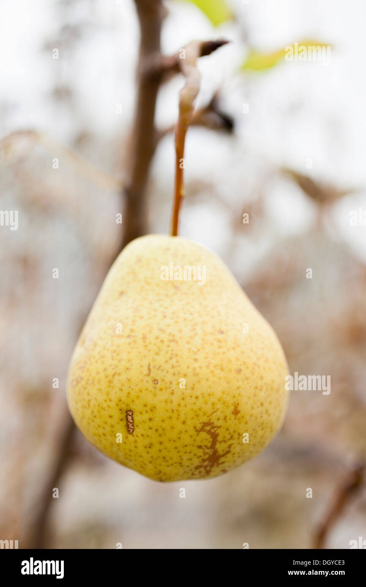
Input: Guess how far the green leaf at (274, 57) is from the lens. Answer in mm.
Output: Approximately 271 millimeters
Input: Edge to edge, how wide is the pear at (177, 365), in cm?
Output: Approximately 7.1 centimeters
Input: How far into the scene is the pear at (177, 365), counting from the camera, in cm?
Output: Approximately 19.3 centimeters
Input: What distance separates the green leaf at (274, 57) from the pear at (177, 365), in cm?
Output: Approximately 15.2 centimeters
